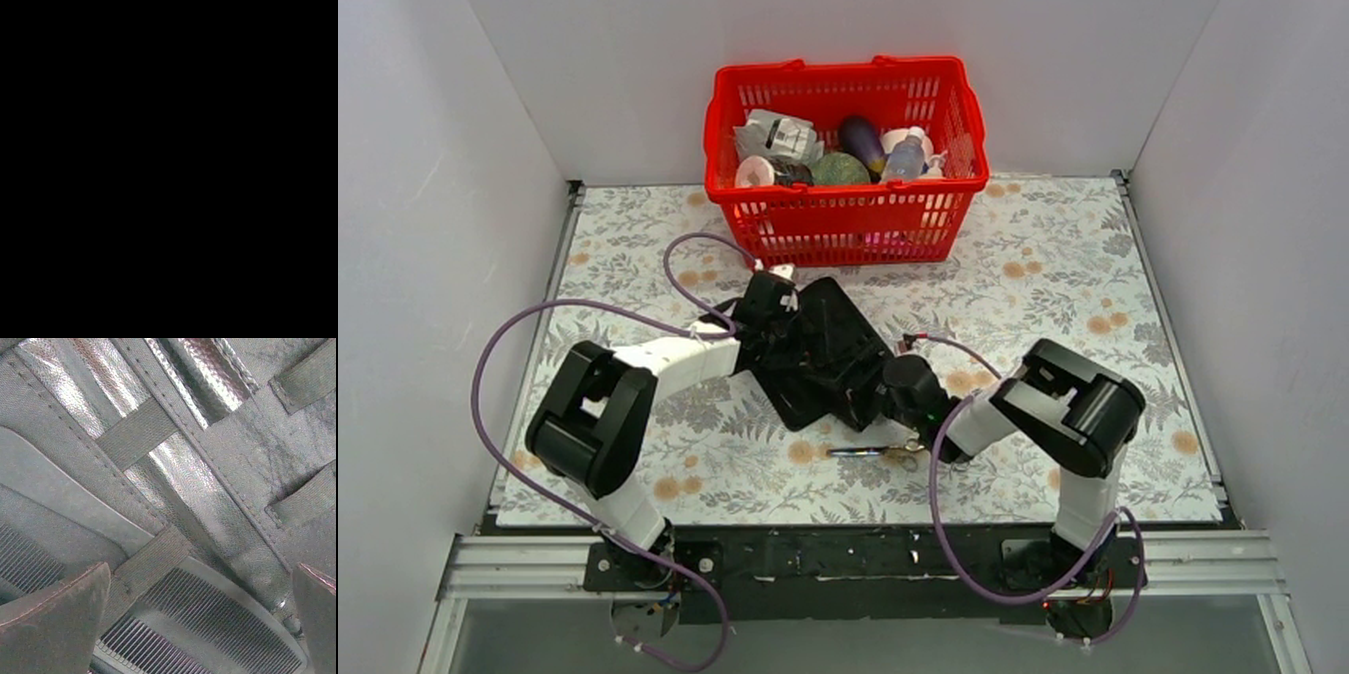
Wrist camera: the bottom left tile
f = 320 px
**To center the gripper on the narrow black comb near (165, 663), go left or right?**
left

